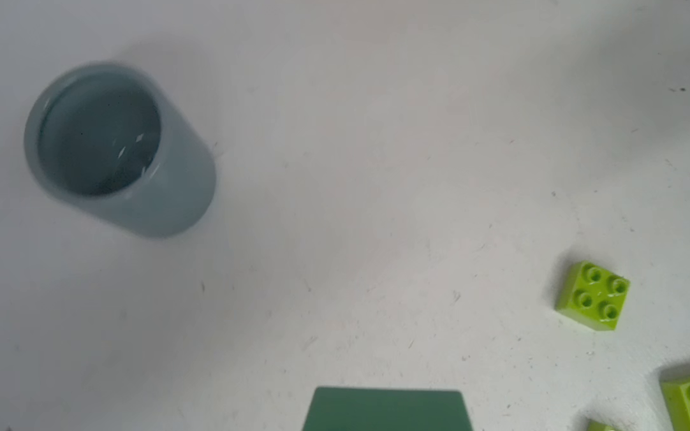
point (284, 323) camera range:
28 cm.
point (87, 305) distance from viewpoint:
29 cm.
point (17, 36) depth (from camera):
34 cm.
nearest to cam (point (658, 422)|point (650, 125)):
Point (658, 422).
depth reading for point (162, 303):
28 cm.
